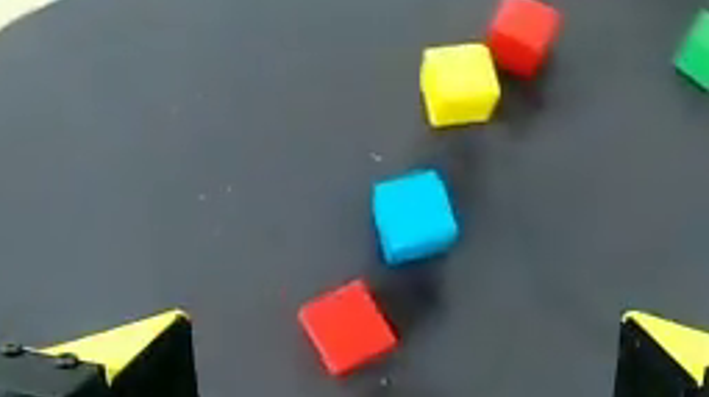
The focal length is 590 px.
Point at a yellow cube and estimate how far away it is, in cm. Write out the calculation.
Position in the image: (460, 87)
Opposite edges: (455, 45), (464, 122)
Apparent size = √((464 − 455)² + (122 − 45)²) = 78 px
Physical size ≈ 3.9 cm
Depth = focal length × physical size / apparent size = 590 × 3.9 / 78 = 29.5 cm
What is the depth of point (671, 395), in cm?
8.1
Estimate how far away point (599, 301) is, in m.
0.27
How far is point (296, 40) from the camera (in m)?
0.33
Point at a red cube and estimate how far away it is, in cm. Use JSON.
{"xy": [343, 323], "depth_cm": 22.5}
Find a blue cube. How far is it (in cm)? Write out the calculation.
Position in the image: (412, 206)
Opposite edges: (401, 179), (425, 256)
Apparent size = √((425 − 401)² + (256 − 179)²) = 81 px
Physical size ≈ 3.5 cm
Depth = focal length × physical size / apparent size = 590 × 3.5 / 81 = 25.5 cm
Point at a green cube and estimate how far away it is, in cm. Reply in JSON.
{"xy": [707, 59], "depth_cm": 32.3}
